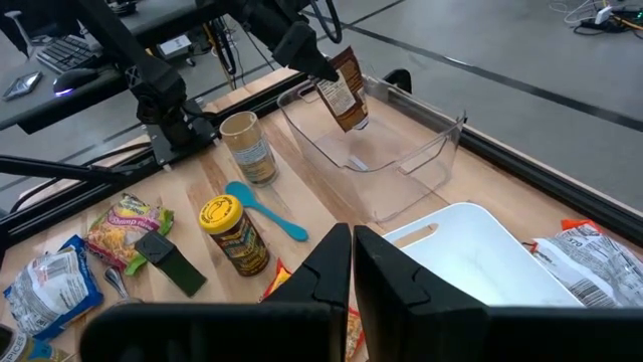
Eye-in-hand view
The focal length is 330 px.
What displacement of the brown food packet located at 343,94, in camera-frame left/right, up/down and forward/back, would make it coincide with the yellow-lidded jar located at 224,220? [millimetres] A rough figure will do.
138 millimeters to the left, 178 millimeters down and 153 millimeters back

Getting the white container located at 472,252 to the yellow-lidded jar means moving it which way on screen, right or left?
left

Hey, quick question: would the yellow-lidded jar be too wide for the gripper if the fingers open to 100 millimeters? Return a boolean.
false

